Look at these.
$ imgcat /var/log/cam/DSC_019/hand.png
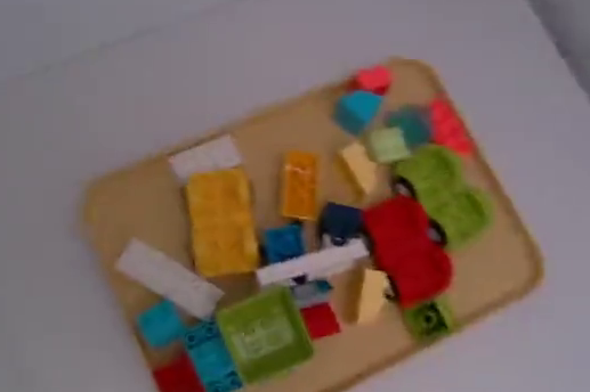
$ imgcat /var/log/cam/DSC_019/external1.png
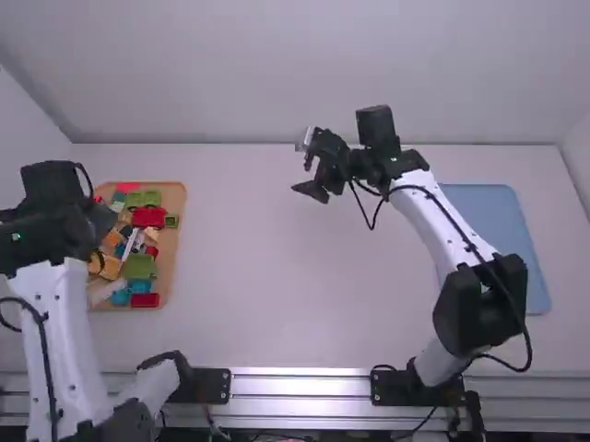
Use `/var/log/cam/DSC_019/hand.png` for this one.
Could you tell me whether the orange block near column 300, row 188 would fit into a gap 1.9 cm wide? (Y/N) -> N
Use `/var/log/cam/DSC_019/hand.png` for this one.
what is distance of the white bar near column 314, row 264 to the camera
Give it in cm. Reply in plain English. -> The scene depth at the white bar near column 314, row 264 is 38 cm.
